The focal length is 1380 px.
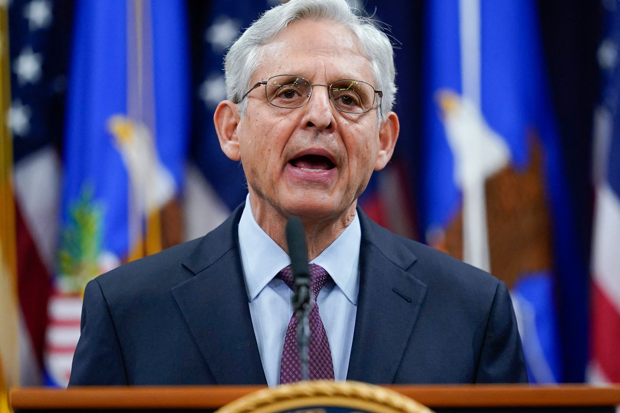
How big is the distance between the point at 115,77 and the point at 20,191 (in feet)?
2.63

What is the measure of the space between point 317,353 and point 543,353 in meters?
4.39

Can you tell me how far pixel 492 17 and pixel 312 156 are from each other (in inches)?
166

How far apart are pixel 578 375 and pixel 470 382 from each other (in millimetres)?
4654

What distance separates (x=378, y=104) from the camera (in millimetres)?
3845

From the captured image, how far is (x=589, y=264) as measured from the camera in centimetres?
789

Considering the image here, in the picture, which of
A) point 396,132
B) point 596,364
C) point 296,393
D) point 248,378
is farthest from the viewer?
point 596,364

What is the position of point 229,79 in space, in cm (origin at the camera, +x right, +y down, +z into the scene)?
(-23, -37, 401)

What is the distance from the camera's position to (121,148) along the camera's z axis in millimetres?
7411

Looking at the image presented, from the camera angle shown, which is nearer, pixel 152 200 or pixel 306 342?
pixel 306 342

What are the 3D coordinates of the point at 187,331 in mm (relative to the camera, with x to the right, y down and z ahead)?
(-296, 302, 3329)

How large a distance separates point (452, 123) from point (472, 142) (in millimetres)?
151

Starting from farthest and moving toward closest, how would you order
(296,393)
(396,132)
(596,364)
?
1. (596,364)
2. (396,132)
3. (296,393)

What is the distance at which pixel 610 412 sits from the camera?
6.57ft

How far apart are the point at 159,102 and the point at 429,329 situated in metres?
4.43

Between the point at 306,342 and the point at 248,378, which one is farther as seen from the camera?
the point at 248,378

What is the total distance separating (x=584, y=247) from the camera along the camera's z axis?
7919mm

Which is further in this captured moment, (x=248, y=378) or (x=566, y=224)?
(x=566, y=224)

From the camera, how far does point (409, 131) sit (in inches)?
307

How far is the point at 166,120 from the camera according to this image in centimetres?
767

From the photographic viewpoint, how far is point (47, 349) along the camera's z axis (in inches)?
280

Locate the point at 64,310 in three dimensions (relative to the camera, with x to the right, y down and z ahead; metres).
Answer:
(-1.27, 0.53, 7.11)

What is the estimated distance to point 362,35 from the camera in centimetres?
378
